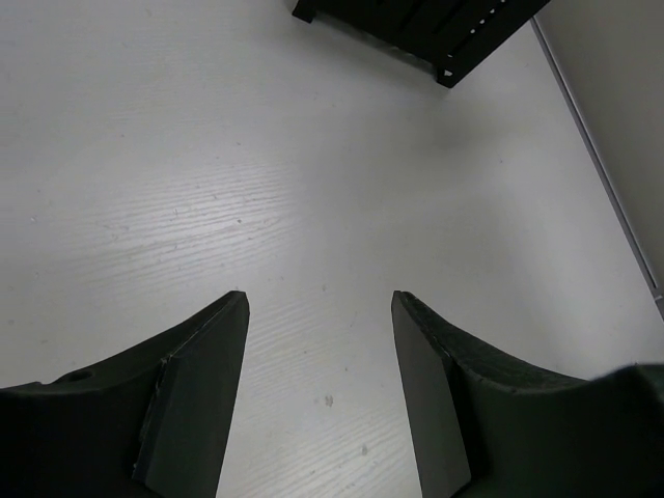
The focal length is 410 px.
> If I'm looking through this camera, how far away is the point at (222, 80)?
~325 mm.
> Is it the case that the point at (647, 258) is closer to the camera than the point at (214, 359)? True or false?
False.
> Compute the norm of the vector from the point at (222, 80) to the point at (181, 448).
~307 mm.
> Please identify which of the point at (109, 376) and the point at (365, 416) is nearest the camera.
The point at (109, 376).
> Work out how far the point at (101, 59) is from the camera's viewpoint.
~287 mm.
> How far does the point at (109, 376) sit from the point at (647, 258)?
~694 mm.
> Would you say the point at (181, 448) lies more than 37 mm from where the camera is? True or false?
True.
